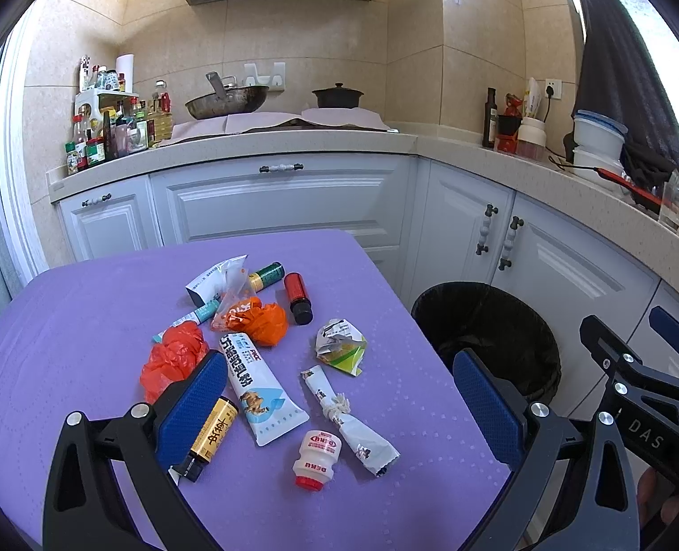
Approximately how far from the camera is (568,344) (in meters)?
0.347

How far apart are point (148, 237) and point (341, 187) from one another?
60.1 centimetres

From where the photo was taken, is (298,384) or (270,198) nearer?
(298,384)

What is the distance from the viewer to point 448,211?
0.682 metres

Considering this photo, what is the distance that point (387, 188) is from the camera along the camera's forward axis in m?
0.803

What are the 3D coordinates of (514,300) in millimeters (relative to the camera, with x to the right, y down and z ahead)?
(334, 48, 449)

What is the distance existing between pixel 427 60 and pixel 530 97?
1.374 ft

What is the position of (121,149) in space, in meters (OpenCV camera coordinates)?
(-0.678, -0.392, 0.586)

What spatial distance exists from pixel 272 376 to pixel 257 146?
2.029 ft

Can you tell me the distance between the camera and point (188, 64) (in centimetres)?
81.4

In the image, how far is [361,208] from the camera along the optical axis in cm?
81.9

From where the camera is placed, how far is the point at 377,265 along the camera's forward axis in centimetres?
94.0

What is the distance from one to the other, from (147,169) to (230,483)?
0.758 meters

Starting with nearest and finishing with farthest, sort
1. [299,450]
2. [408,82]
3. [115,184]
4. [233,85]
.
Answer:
1. [299,450]
2. [115,184]
3. [233,85]
4. [408,82]

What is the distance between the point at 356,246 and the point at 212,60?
1153mm

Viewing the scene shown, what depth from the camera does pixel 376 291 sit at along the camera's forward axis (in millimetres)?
333

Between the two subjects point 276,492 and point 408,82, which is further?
point 408,82

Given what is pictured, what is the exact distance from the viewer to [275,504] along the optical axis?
0.125m

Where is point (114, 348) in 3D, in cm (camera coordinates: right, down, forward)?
(-25.1, 8.1, 22.2)

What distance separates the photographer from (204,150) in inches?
23.53

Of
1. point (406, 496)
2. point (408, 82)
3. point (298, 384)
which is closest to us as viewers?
point (406, 496)

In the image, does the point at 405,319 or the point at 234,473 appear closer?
the point at 234,473

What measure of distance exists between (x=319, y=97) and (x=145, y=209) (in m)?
0.708
